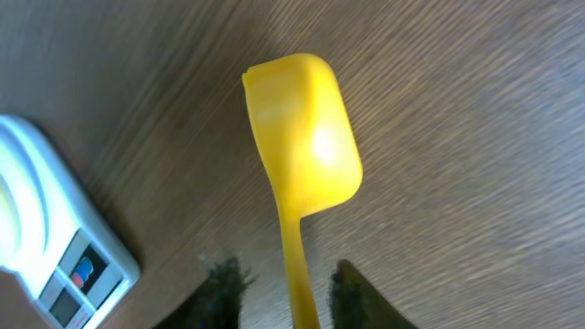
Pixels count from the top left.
- depth at the point at column 88, row 279 (cm): 25.5
- closer one (the point at column 30, row 109, the point at column 302, row 157): point at column 302, row 157
- measured distance the point at column 402, row 67 to the point at column 88, row 279 (cm): 29.4
- the point at column 20, row 43 vs the point at column 535, row 100 nearer camera: point at column 535, row 100
- camera proximity the point at column 230, row 111 vs the point at column 402, row 67: point at column 402, row 67
- the point at column 230, row 111 distance from the point at column 302, row 157 (cm): 7.7
